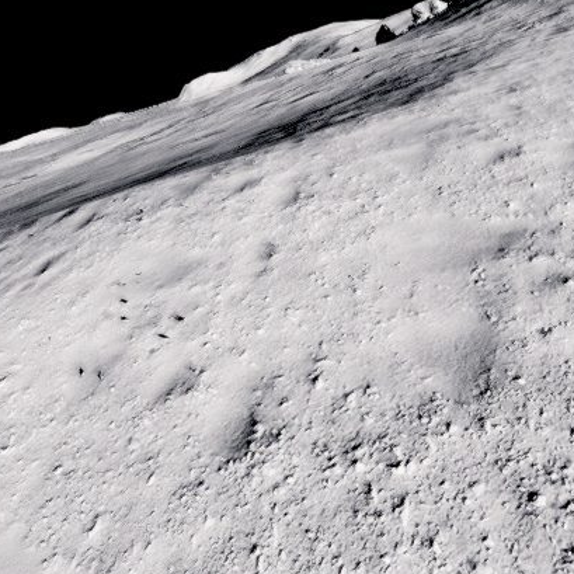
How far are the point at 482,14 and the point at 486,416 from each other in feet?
93.8

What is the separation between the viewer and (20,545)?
4.02m

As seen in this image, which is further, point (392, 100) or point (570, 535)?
point (392, 100)

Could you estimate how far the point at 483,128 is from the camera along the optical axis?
813 centimetres

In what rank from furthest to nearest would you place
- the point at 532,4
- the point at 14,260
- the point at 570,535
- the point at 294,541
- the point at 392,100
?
the point at 532,4
the point at 392,100
the point at 14,260
the point at 294,541
the point at 570,535

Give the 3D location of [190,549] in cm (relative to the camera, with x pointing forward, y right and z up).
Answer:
(369, -77, -200)

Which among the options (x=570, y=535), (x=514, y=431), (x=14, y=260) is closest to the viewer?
(x=570, y=535)

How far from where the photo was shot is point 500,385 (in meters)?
4.16

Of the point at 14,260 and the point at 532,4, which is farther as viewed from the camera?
the point at 532,4

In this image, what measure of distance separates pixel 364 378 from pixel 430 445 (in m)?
0.83

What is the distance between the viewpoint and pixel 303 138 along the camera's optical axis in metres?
9.71

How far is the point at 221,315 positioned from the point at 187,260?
56.3 inches

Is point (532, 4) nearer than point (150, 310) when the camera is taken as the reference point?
No

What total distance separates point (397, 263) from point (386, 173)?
2.35 meters

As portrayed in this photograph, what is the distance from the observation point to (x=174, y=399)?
4.87m

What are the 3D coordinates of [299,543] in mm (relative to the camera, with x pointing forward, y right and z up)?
(3560, 61, -1832)

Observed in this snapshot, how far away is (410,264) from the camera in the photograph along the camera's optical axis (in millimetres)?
5602

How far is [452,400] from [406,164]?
448cm

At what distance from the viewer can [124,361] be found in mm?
5506

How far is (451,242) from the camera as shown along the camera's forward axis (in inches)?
226

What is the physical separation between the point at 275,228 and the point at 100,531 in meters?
4.44

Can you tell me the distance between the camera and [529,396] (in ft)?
13.2

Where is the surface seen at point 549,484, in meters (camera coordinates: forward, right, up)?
(3.51, 1.75, -1.31)
